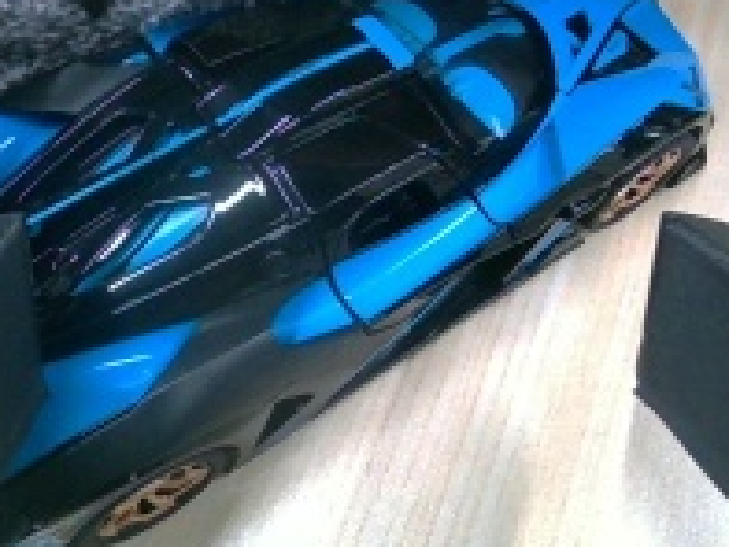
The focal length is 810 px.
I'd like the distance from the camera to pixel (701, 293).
approx. 3.5 inches

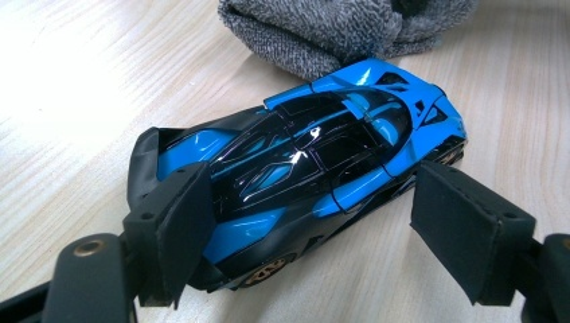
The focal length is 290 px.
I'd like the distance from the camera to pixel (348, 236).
approx. 5.0 inches

